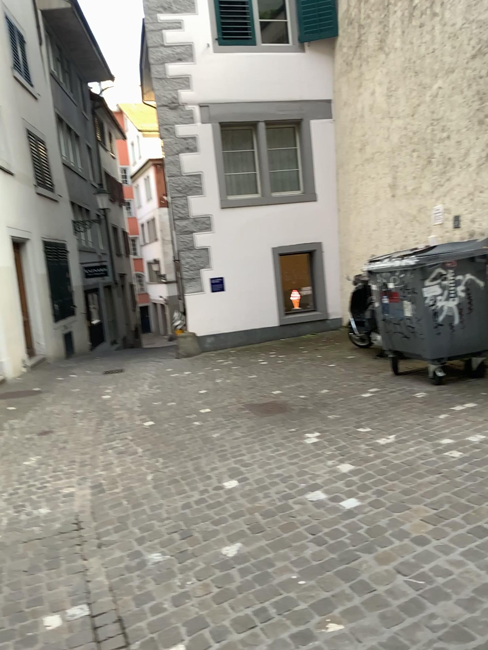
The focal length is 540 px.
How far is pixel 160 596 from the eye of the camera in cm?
247

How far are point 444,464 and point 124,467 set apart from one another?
2378 mm

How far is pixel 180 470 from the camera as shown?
4.02 meters

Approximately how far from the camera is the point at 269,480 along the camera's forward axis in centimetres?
355

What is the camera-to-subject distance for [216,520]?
3.10 m

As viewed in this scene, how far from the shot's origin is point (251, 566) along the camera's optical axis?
2.56m

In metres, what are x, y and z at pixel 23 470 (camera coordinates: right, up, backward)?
(-1.76, -1.22, -4.34)

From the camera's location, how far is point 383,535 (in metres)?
2.60

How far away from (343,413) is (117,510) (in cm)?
213

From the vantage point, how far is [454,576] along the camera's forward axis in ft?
7.25

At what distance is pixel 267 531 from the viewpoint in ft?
9.42

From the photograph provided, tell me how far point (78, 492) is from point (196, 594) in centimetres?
170

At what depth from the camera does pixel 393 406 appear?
15.2 feet

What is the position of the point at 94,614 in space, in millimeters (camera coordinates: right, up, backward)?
(-672, -1341, -2445)

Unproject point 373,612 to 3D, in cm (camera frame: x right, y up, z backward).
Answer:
(51, -114, -210)

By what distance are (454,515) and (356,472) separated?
2.64ft
